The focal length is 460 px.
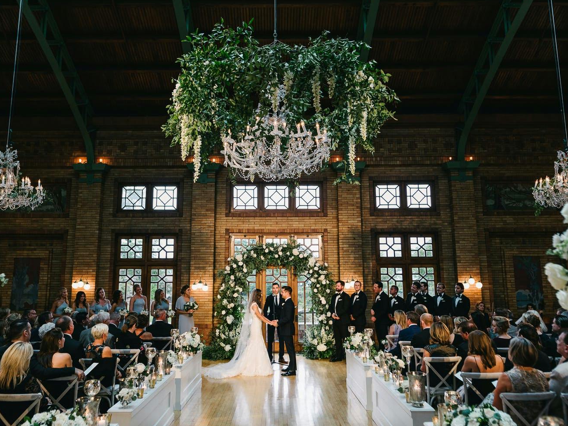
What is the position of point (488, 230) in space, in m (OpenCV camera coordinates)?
(5.47, 0.46, 12.41)

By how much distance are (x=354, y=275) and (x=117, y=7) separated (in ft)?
28.4

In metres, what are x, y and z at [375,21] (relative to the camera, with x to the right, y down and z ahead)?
(2.20, -4.59, 11.07)

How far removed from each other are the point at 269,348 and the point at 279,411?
3564 millimetres

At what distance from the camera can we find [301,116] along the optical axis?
5.52 metres

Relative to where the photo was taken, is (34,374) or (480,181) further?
(480,181)

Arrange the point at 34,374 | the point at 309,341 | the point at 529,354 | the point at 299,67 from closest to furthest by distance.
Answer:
the point at 529,354
the point at 34,374
the point at 299,67
the point at 309,341

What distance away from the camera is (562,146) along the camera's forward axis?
12.7 m

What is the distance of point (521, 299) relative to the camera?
1220 centimetres

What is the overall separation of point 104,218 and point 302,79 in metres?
9.04

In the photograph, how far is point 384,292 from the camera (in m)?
10.8

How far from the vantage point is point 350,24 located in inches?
442

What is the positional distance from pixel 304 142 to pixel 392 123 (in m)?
6.49

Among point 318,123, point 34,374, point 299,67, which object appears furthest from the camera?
point 318,123

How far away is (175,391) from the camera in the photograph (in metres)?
6.33

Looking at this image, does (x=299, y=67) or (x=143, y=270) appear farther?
(x=143, y=270)

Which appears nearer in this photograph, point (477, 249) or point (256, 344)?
point (256, 344)

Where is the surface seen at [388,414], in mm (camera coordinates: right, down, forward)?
(1186, 2295, 5261)

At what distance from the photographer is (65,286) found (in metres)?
12.0

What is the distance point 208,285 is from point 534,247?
344 inches

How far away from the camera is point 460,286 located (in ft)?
35.3

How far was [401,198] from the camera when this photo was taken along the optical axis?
502 inches

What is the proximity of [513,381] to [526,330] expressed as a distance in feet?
6.34
